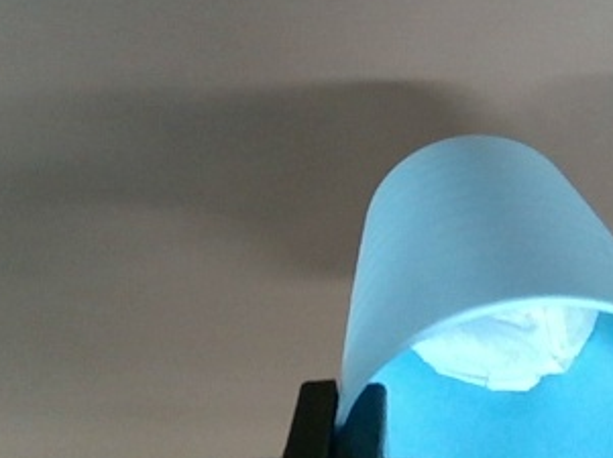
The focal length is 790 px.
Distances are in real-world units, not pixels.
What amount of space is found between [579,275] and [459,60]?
0.360ft

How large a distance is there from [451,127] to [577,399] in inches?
3.74

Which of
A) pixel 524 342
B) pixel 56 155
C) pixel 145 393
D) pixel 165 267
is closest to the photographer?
pixel 524 342

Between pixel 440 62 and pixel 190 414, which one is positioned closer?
pixel 440 62

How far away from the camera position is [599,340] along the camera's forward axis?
20.2cm

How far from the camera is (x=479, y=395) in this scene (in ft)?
0.698

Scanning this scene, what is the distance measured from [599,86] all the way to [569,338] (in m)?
0.081

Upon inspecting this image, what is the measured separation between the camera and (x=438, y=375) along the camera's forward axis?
0.709 ft

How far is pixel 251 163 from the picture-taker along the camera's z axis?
27.3cm

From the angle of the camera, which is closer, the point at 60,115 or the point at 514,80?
the point at 514,80

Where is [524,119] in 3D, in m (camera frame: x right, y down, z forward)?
(0.070, -0.035, 0.245)

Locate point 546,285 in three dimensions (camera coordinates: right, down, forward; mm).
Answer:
(44, 10, 142)

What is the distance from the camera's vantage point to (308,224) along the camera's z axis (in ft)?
0.931

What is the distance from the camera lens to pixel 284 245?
0.291 meters

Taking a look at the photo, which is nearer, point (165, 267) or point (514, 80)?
point (514, 80)

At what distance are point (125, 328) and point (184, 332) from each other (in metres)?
0.024

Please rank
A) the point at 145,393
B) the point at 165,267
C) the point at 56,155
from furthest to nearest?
the point at 145,393, the point at 165,267, the point at 56,155

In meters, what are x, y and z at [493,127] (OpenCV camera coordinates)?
(0.061, -0.033, 0.248)

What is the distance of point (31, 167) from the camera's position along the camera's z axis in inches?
11.40

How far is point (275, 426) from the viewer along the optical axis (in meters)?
0.348

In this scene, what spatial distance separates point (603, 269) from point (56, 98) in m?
0.192

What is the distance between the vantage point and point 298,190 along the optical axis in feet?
0.904

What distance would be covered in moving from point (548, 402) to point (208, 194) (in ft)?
0.449
